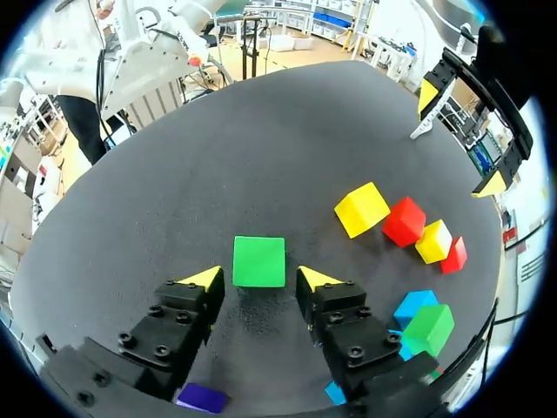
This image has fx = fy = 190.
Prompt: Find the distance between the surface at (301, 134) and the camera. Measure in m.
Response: 0.187

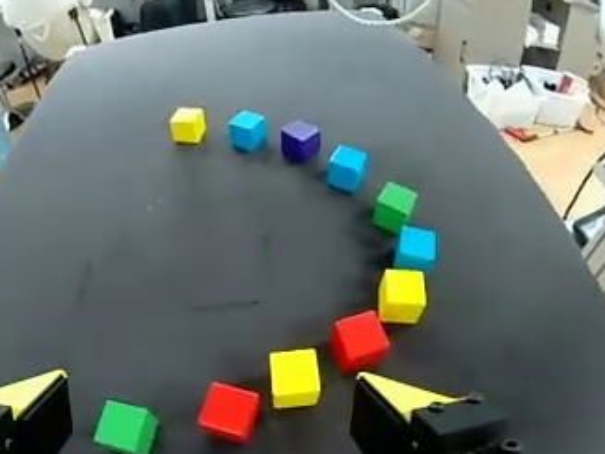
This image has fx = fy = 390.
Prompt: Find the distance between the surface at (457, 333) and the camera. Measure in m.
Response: 0.289

